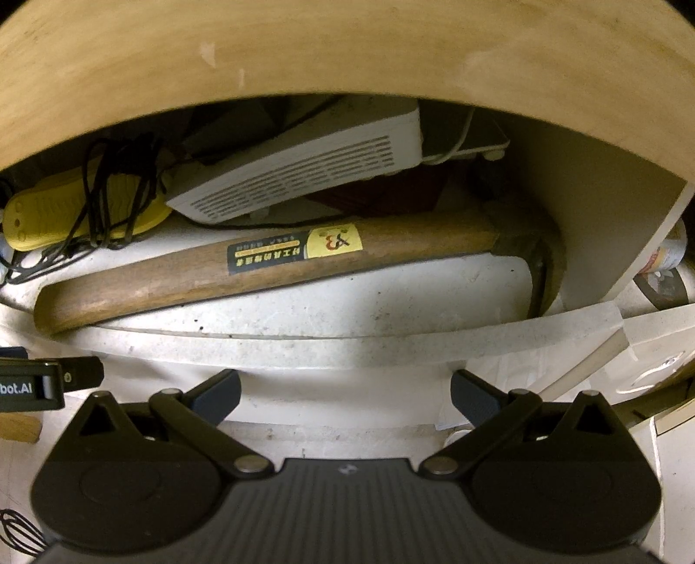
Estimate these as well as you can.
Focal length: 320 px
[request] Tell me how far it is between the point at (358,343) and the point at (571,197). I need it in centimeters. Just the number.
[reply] 14.7
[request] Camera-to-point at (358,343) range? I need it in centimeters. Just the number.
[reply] 14.5
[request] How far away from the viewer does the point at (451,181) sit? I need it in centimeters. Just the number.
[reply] 19.8
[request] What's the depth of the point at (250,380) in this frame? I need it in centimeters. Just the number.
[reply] 14.7
